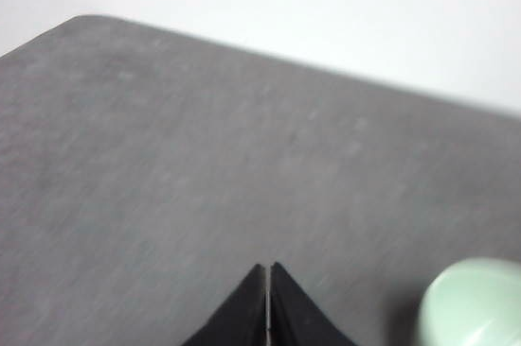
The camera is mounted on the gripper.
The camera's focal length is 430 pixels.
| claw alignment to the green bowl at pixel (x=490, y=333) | Right by 147 mm, down by 131 mm |
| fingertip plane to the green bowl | 128 mm |
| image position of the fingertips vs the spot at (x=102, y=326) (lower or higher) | Higher |
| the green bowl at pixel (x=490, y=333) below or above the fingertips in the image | Below |
